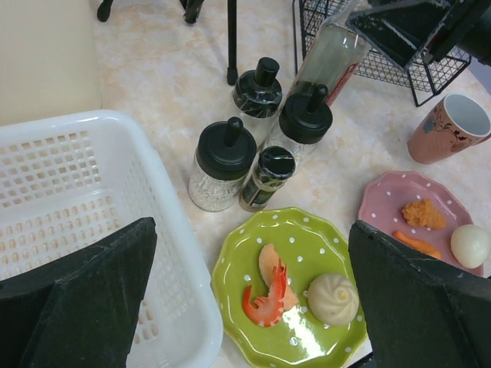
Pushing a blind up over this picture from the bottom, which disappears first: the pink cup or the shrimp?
The shrimp.
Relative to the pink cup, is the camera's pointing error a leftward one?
Yes.
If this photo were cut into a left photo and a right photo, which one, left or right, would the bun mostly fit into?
Right.
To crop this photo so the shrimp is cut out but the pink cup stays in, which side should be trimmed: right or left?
Left.
